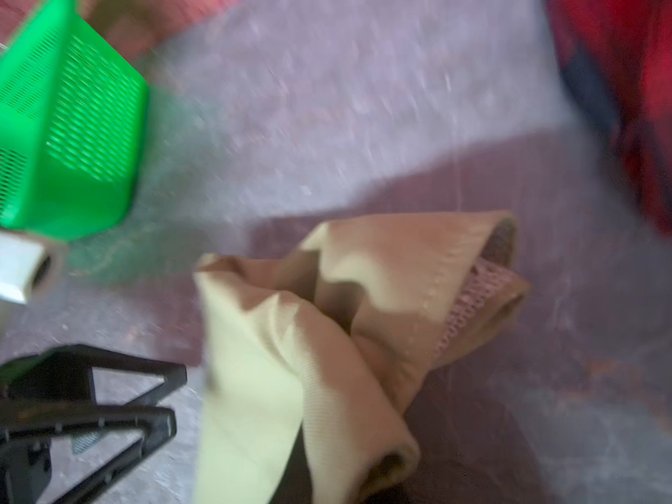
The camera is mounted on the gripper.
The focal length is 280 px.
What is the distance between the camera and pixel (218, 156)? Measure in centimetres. 26.7cm.
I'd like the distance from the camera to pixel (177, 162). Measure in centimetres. 30.0cm.
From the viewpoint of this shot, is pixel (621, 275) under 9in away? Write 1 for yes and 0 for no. 1
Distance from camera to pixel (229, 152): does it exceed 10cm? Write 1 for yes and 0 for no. 1
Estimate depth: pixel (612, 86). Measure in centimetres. 11.3cm.
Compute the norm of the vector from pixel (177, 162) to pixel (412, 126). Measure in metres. 0.251m.
